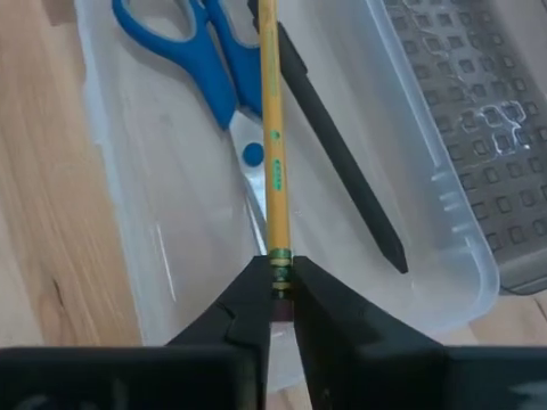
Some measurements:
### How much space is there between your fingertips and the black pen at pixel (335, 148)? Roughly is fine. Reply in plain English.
3 inches, roughly.

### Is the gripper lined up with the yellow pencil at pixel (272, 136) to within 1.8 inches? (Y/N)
Y.

